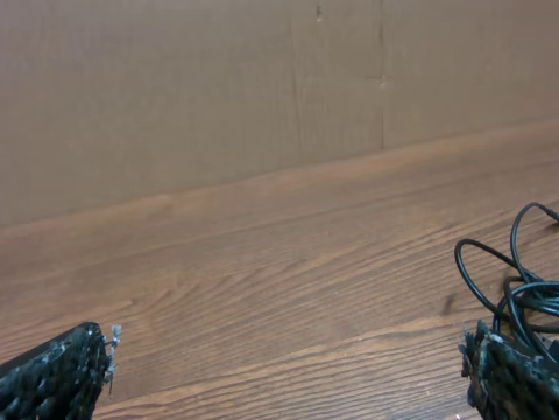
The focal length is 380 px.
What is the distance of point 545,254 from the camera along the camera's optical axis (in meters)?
0.362

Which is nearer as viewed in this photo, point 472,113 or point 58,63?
point 58,63

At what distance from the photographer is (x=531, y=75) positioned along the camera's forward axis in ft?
2.144

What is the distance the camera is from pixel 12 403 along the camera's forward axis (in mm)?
67

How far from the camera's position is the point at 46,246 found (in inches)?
20.26

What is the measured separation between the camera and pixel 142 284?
41.2cm

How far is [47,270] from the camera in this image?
462 millimetres

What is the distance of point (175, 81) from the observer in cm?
54.9

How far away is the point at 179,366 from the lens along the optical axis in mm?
308

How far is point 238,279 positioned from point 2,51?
0.429 metres

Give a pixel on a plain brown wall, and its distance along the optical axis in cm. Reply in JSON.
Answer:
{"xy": [151, 95], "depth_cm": 55.1}

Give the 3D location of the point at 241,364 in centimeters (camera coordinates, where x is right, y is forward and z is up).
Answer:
(-3.0, 30.1, -12.3)

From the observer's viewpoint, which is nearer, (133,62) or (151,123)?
(133,62)

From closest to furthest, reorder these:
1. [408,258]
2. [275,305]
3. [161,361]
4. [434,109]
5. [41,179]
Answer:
[161,361], [275,305], [408,258], [41,179], [434,109]

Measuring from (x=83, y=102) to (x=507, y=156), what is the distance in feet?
2.061

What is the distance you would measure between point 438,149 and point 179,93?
42.1 cm

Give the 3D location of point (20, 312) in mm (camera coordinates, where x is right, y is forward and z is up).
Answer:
(-269, 399, -106)

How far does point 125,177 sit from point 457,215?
477 mm
